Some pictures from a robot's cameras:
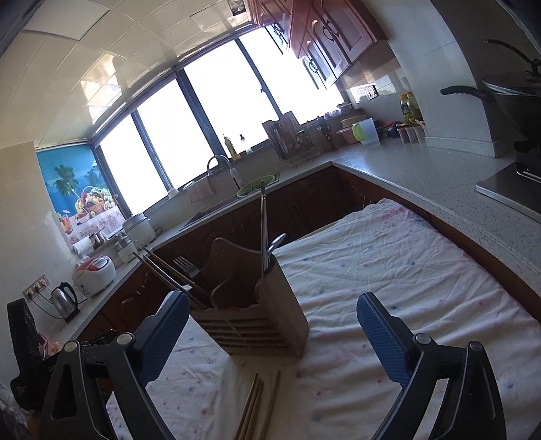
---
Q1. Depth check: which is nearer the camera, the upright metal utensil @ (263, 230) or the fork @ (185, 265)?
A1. upright metal utensil

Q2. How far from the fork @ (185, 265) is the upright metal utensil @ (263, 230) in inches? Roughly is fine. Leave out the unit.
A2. 7

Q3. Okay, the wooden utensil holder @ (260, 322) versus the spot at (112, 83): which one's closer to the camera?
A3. wooden utensil holder @ (260, 322)

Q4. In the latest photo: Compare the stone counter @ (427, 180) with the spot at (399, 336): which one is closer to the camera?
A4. spot at (399, 336)

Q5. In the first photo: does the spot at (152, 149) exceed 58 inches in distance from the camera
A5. Yes.

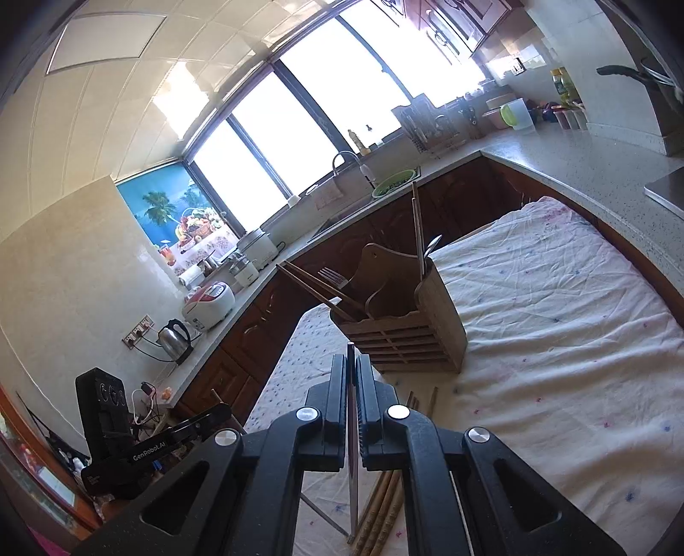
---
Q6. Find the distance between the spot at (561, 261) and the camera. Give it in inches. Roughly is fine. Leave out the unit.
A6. 13

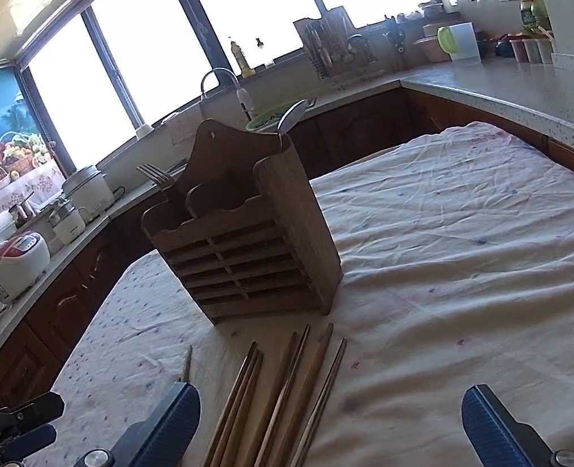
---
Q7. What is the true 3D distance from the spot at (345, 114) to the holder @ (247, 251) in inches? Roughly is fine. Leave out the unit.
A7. 44

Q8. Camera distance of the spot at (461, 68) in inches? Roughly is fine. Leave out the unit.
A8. 38

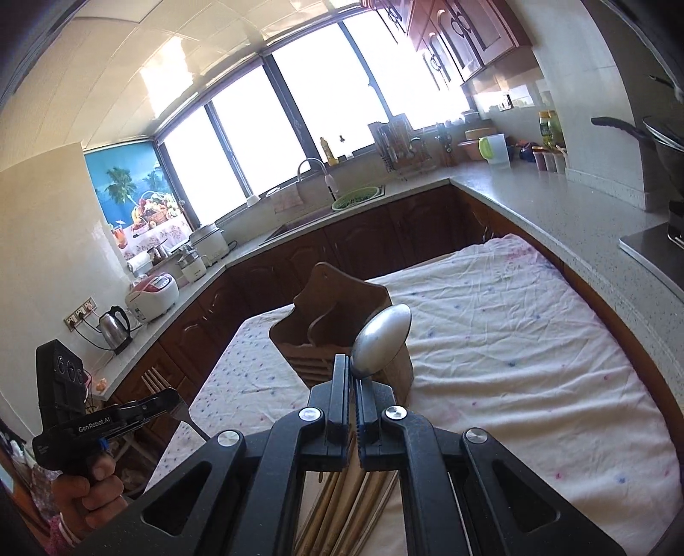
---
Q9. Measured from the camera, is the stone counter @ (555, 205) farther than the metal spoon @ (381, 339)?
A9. Yes.

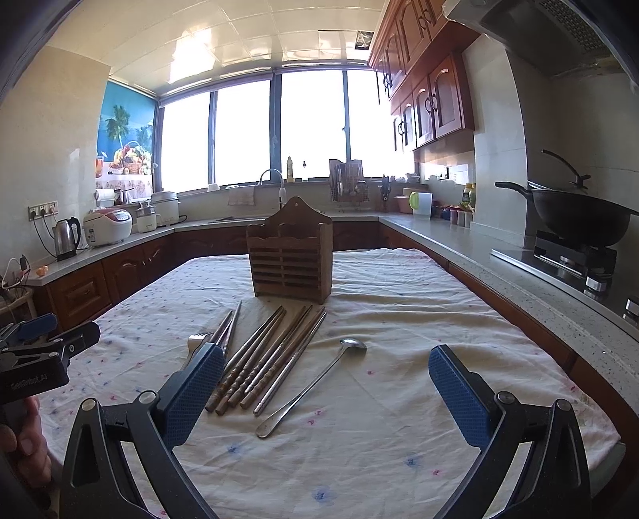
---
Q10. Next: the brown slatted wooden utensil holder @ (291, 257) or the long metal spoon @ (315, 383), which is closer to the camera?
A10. long metal spoon

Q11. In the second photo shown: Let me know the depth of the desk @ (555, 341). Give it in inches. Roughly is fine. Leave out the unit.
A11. 10

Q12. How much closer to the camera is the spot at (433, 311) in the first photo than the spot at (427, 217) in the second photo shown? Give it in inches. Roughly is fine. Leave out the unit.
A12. 43

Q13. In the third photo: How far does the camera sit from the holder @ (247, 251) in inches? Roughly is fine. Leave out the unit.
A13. 11

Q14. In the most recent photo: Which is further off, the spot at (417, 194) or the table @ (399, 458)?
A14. spot at (417, 194)

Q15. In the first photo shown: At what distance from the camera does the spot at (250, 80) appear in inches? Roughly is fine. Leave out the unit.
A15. 69

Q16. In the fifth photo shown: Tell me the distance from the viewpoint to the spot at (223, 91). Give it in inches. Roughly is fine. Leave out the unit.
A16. 72

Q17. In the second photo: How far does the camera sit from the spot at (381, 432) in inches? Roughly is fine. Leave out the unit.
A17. 3

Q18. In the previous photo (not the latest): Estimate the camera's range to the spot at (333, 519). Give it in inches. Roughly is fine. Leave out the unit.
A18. 8

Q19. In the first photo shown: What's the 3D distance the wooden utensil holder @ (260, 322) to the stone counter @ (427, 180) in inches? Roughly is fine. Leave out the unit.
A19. 20

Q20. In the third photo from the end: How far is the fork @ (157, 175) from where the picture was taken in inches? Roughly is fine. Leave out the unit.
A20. 14

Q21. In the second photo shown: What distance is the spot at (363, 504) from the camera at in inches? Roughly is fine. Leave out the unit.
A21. 9

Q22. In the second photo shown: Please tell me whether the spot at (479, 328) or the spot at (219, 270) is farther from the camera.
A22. spot at (219, 270)

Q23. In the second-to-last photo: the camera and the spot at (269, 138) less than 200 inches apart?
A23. Yes.

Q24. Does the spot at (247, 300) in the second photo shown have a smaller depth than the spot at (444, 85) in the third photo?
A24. No.

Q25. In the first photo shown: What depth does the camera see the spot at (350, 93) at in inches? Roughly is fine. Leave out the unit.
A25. 65

